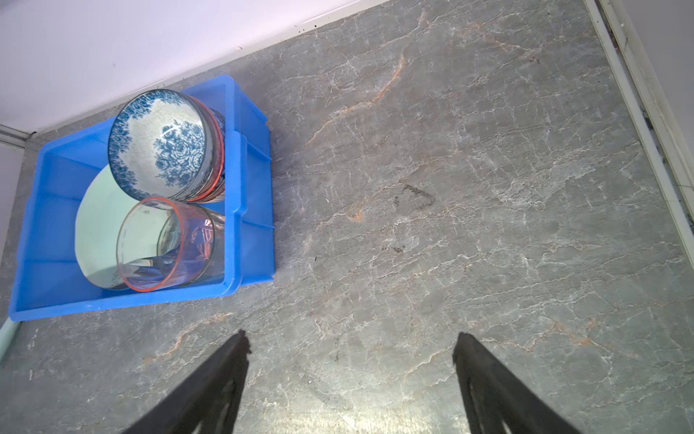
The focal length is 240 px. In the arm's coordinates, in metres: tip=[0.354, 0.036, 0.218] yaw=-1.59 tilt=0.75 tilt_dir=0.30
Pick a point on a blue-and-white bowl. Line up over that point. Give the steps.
Blue-and-white bowl: at (160, 137)
Where the gripper would land: (397, 296)
Offset right in the picture: about -0.273 m
Offset up in the picture: about 0.180 m
Picture right, in the arm's axes = (cos(yaw), sin(yaw)) = (cos(-1.59), sin(-1.59)) = (-0.019, -1.000)
Picture up, in the arm's axes = (-sin(yaw), cos(yaw)) = (1.000, -0.019)
Move = offset right * picture right + offset up * picture up = -0.273 * (-0.019, -1.000) + 0.180 * (1.000, -0.019) = (0.185, 0.270) m
New position = tip + move = (0.354, 0.036) + (0.185, 0.270) = (0.539, 0.306) m
Distance to move = sqrt(0.185^2 + 0.270^2) = 0.327 m
Lined up already (within 0.02 m)? 0.327 >= 0.02, so no
